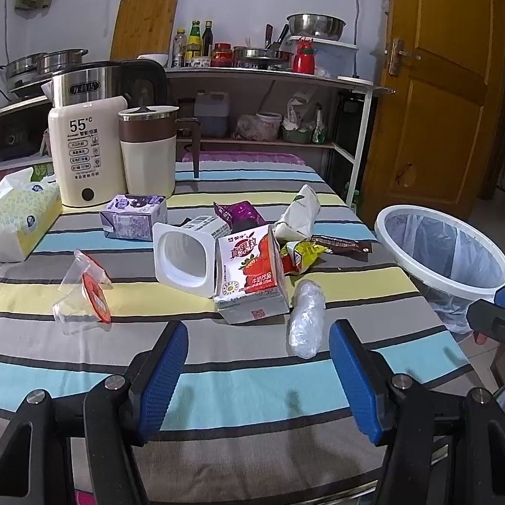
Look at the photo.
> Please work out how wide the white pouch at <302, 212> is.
Approximately 3.6 centimeters
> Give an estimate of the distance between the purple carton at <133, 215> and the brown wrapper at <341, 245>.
Approximately 24.4 centimeters
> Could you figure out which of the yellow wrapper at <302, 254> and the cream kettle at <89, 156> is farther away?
The cream kettle
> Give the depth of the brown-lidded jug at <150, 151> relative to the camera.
Approximately 36.2 centimeters
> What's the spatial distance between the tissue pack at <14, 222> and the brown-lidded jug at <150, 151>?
Approximately 20.8 centimeters
